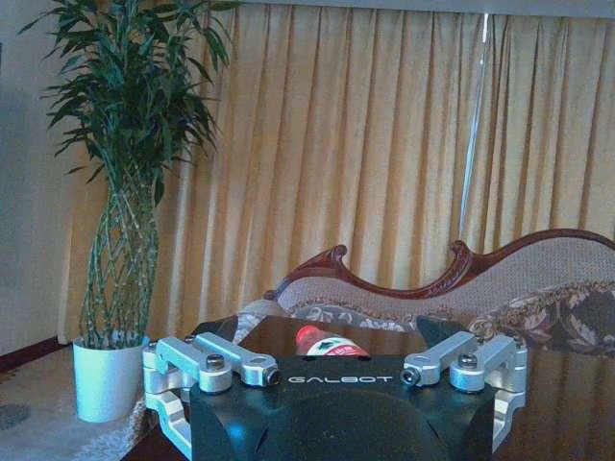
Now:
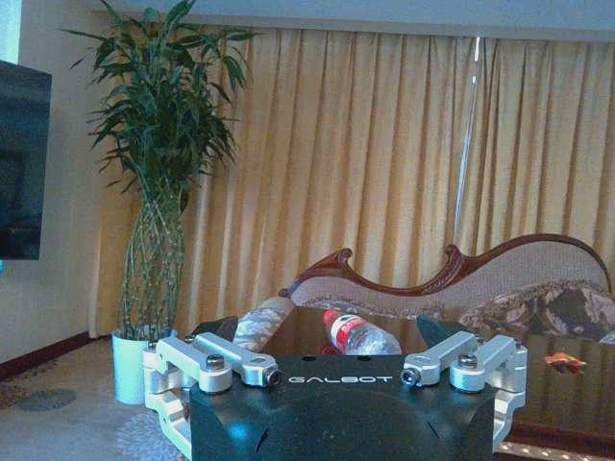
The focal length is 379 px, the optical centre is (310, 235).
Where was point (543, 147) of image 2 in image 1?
[557, 135]
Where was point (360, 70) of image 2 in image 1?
[357, 50]
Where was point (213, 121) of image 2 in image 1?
[190, 100]
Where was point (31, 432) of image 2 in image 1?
out of view
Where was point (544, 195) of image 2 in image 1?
[558, 188]
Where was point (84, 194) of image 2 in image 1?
[50, 185]
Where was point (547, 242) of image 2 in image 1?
[567, 238]
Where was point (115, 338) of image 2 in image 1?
[76, 347]
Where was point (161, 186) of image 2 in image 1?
[130, 174]
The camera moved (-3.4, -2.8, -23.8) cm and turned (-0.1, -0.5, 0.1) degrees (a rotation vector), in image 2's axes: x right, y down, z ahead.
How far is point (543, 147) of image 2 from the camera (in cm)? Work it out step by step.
Match in image 1: (557, 135)
Lens distortion: small
Corrected for the turn = (557, 135) rotated by (0.1, 0.5, -0.1) degrees = (562, 133)
Parallax in x = 562 - 543 = 19 px
Pixels from centre = 562 - 310 = 252 px
Depth = (focal length · move right - pixels from centre · move ahead) / parallax = (379 · (-3.4) - 252 · (-23.8)) / 19 = (-1288.6 - (-5997.6)) / 19 = 4709 / 19 = 247.8 cm
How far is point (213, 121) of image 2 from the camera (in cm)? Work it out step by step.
Match in image 1: (190, 100)
Lens distortion: small
Corrected for the turn = (190, 100) rotated by (0.1, 0.5, -0.1) degrees = (193, 100)
Parallax in y = 100 - 121 = -21 px
Pixels from centre = 100 - 235 = -135 px
Depth = (focal length · move down - pixels from centre · move ahead) / parallax = (379 · (-2.8) - (-135) · (-23.8)) / (-21) = (-1061.2 - 3213) / (-21) = -4274.2 / (-21) = 203.5 cm
